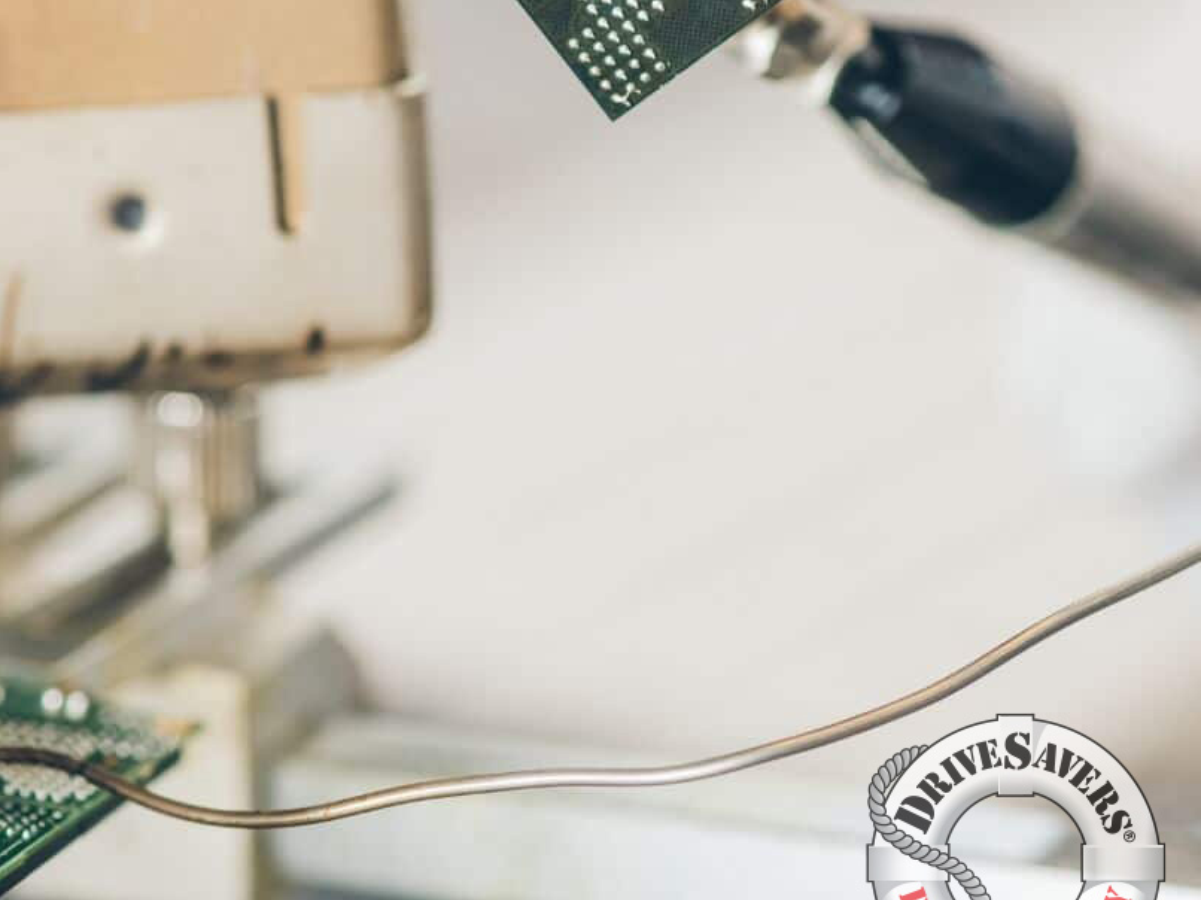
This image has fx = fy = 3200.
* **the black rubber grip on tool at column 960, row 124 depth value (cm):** 19.3
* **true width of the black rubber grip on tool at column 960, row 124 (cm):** 0.9
